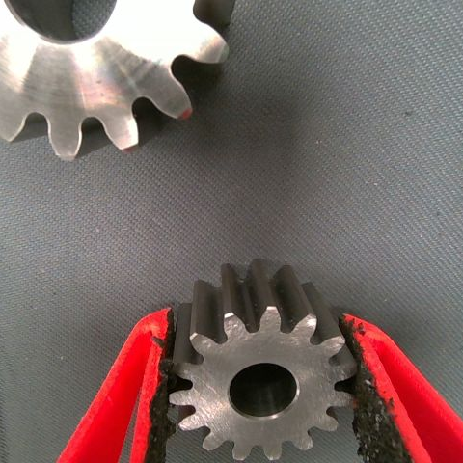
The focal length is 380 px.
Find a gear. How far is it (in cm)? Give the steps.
Pixel: (262, 352)
Opposite edges: (174, 353), (355, 369)
Size in pixels = sqrt((355 - 174)**2 + (369 - 353)**2) = 182 px
Physical size ~ 3.8 cm
Distance from the camera = focal length * physical size / size in pixels = 380 * 3.8 / 182 = 7.9 cm
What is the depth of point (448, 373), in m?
0.115
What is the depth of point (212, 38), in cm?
5.6
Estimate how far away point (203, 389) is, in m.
0.078
